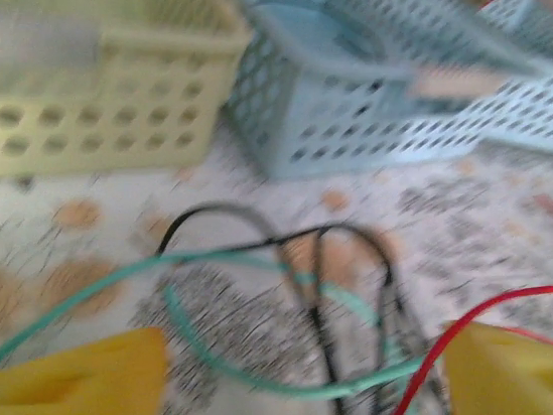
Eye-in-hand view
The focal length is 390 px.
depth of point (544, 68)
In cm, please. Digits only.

26.3

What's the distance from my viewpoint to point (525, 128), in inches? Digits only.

13.5

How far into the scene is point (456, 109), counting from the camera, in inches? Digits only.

9.9

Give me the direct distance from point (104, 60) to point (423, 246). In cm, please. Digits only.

19.1

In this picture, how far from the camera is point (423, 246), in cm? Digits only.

23.1

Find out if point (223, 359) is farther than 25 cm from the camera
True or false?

False.

